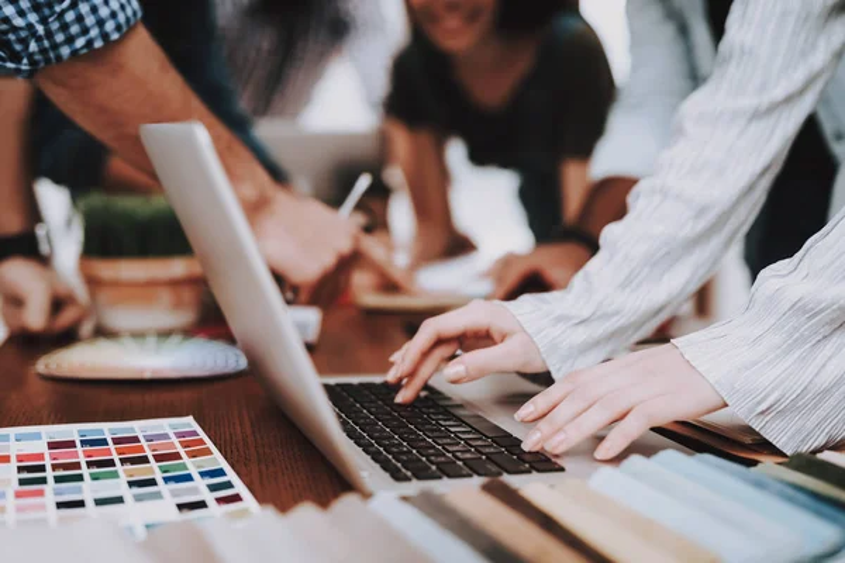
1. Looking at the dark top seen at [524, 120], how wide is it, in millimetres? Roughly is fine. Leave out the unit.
407
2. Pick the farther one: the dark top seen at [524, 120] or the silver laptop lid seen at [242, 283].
dark top
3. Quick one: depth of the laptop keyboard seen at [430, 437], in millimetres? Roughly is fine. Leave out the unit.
753
